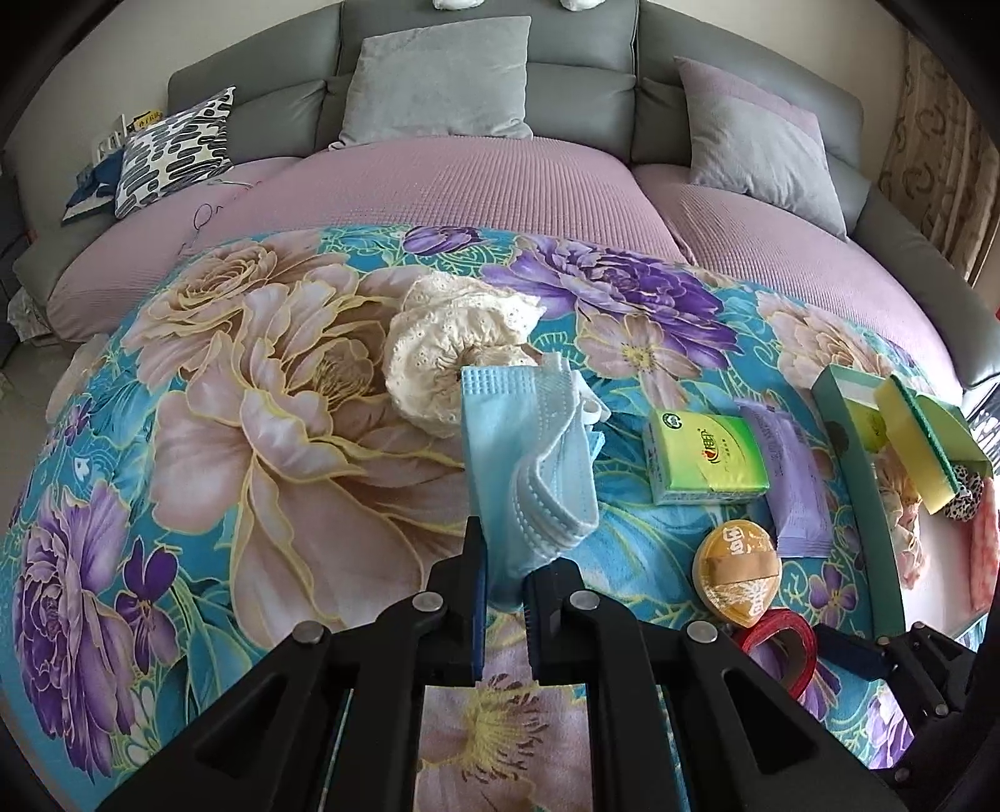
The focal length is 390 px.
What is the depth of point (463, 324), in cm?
19.3
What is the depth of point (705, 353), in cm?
24.3
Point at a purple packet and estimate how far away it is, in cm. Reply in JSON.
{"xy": [797, 495], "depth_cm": 16.0}
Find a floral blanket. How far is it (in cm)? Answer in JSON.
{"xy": [234, 480], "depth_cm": 17.3}
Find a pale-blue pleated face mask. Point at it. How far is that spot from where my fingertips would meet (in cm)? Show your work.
Where the fingertips would meet: at (497, 530), depth ≈ 13.1 cm
Pale-blue pleated face mask: at (532, 449), depth ≈ 10.7 cm
Ahead = object depth - fingertip depth = 10.7 - 13.1 = -2.4 cm
Right of the fingertips ≈ 1.0 cm
Down from the fingertips ≈ -2.9 cm
Straight-line distance = √(ahead² + right² + down²) = √((-2.4)² + 1.0² + (-2.9)²) = 3.9 cm
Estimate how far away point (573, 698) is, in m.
0.127
